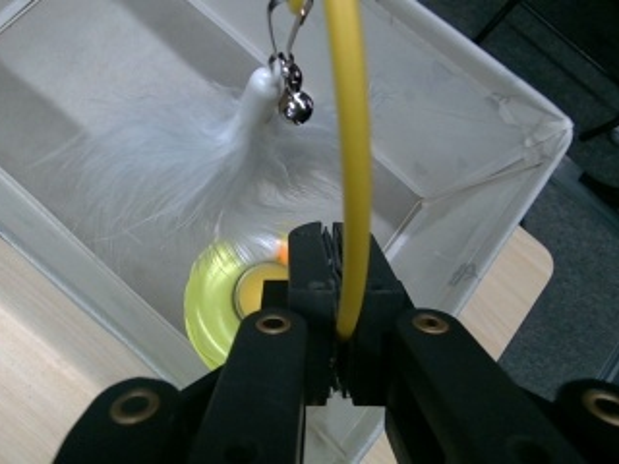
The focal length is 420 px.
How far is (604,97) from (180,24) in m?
1.306

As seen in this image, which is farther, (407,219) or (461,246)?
(407,219)

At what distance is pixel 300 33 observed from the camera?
0.390m

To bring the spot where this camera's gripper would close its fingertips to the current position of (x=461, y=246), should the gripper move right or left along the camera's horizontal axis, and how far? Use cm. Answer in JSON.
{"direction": "right", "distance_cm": 10.1}

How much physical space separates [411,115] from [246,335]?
0.340 m

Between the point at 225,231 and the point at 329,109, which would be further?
the point at 329,109

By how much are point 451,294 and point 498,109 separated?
14.2 centimetres

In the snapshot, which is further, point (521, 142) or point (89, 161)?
point (89, 161)

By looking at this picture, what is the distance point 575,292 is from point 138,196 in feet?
3.843

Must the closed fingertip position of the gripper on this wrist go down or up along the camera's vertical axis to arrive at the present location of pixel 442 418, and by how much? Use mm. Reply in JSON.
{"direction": "down", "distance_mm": 18}

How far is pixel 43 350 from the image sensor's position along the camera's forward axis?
0.371m

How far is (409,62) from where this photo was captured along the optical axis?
328 mm

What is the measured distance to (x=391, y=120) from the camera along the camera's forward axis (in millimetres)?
398

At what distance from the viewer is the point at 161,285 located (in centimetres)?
39.4

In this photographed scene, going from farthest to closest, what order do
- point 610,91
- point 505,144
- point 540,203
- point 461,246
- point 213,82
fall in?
point 610,91 → point 540,203 → point 213,82 → point 505,144 → point 461,246

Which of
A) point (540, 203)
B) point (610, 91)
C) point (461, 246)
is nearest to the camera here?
point (461, 246)

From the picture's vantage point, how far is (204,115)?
0.431m

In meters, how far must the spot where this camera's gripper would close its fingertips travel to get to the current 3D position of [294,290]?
0.031

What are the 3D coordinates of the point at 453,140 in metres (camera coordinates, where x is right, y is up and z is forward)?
(0.120, 0.077, 0.358)

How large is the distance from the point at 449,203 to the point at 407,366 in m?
0.344

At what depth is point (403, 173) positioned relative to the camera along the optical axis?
0.449 metres

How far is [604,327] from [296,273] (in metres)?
1.347

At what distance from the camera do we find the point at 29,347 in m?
0.370

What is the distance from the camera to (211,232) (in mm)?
412

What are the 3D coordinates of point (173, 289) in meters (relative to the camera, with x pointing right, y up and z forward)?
(-0.130, -0.055, 0.395)

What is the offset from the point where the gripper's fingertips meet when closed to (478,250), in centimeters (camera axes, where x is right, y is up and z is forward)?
(10.2, -0.5, 15.4)

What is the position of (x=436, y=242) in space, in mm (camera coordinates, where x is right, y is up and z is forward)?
(104, -9, 350)
